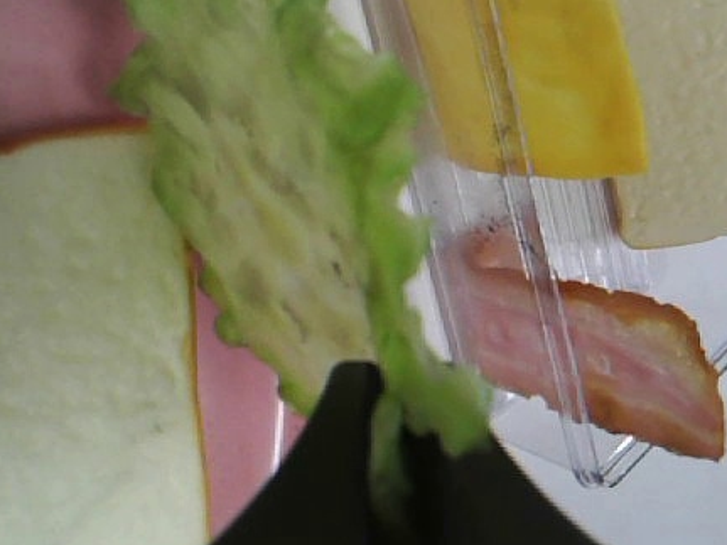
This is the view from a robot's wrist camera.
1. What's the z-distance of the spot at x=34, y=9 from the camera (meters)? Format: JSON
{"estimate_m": 0.164}
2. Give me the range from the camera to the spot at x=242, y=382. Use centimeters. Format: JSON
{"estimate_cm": 20.7}
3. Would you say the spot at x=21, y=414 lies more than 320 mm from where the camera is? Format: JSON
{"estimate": false}
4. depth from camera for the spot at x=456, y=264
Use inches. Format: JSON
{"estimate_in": 10.4}
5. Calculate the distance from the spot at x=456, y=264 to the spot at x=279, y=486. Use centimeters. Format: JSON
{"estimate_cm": 18.3}
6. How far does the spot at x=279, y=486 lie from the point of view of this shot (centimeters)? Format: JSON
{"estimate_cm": 8.7}
